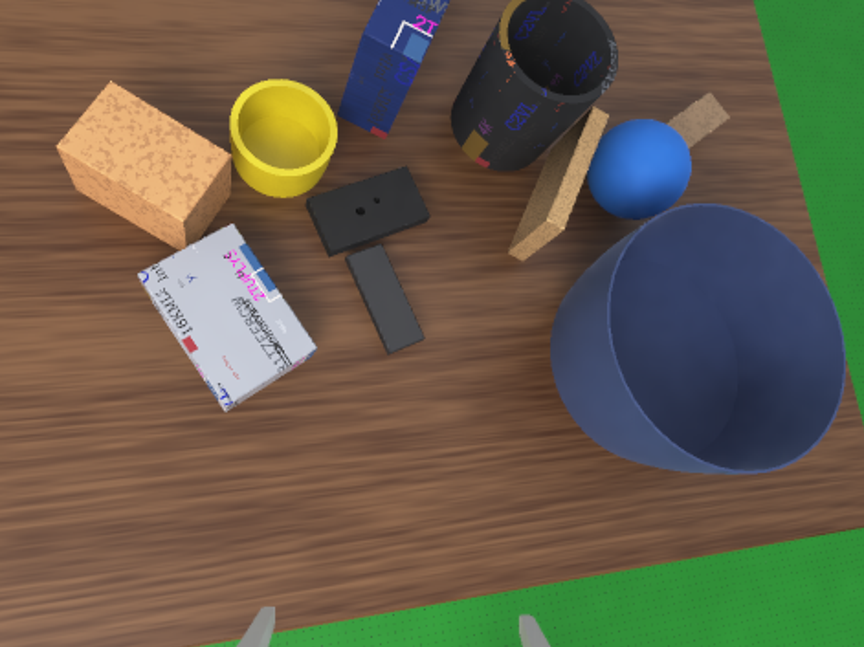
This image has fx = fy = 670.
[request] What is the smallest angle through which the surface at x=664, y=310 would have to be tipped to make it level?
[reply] 0 deg
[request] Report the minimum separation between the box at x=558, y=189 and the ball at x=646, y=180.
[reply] 0.008 m
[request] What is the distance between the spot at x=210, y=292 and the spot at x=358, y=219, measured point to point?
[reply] 0.108 m
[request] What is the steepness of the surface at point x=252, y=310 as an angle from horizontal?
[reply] 0 deg
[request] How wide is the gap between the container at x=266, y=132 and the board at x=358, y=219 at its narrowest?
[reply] 0.007 m
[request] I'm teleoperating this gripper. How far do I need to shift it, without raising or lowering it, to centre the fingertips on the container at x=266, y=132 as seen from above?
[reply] 0.244 m
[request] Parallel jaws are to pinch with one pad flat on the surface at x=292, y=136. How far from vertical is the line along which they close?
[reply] 0 deg
